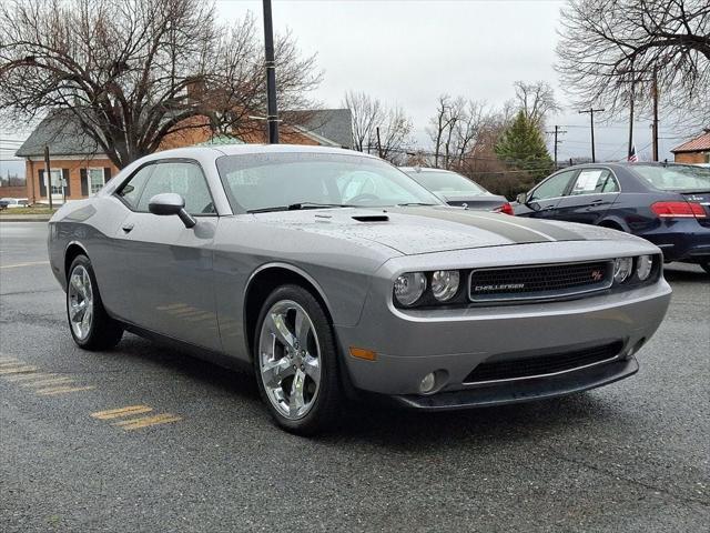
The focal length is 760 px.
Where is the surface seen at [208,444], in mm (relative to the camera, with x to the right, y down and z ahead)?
(-685, 830, 3549)

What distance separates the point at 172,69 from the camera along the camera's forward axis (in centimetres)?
3288

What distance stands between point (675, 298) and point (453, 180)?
3.27 metres

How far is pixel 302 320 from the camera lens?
354 centimetres

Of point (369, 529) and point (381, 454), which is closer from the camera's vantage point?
point (369, 529)

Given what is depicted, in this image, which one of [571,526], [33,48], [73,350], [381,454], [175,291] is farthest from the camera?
[33,48]

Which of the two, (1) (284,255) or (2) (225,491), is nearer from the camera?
(2) (225,491)

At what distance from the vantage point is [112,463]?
131 inches

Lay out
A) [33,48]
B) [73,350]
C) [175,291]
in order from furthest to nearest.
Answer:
[33,48], [73,350], [175,291]

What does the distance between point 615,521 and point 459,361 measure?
84 centimetres

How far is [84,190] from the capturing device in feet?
191

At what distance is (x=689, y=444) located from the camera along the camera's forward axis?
3.45 m

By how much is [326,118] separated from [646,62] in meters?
19.1

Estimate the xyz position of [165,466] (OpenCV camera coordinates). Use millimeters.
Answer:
(-812, 860, 3270)

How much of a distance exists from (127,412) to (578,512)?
2.44 m

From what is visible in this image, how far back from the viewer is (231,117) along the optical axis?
33062 mm

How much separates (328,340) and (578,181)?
716cm

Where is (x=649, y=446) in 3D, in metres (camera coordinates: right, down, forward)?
(1.33, 0.81, 3.43)

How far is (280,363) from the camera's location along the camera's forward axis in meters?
3.71

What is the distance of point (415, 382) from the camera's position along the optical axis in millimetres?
3168

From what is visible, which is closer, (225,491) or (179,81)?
(225,491)

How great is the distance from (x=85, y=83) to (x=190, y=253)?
31043mm

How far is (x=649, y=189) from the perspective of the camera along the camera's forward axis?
28.9ft
